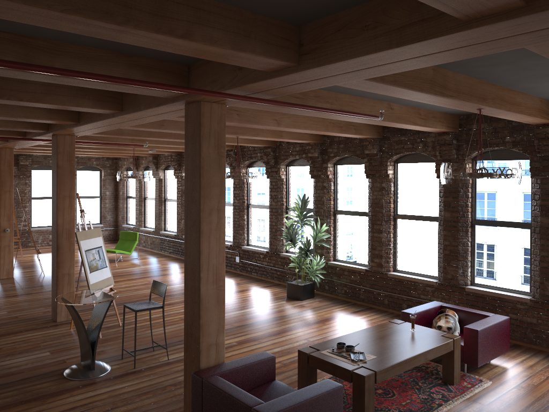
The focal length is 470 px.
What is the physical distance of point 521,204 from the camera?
23.0ft

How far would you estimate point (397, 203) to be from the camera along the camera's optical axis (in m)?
8.65

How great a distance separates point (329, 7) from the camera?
2866 millimetres

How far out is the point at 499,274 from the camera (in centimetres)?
724

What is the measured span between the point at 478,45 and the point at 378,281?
22.1 ft

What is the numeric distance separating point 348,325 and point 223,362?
358cm

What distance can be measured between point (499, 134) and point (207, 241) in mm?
4870

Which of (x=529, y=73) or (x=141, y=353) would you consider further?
(x=141, y=353)

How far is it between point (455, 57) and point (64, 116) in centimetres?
533

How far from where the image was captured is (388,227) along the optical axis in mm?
8639

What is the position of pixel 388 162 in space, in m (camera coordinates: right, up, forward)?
(2.06, 0.38, 8.55)

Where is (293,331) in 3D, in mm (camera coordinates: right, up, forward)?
(295, -2291, 7369)

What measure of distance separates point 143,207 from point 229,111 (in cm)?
1092

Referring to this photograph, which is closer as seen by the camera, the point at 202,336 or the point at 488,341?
the point at 202,336

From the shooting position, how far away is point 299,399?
12.4 feet

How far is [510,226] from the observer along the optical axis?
7095 mm

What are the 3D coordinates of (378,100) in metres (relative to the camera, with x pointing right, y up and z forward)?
(1.35, 1.08, 6.14)

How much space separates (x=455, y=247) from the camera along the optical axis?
759cm

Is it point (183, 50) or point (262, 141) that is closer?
point (183, 50)

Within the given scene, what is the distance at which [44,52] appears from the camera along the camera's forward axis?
354 centimetres

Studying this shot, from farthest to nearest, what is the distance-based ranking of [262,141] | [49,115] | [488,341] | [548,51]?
[262,141]
[49,115]
[488,341]
[548,51]

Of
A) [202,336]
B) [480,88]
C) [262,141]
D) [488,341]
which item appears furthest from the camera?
[262,141]

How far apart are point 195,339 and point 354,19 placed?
10.5 ft
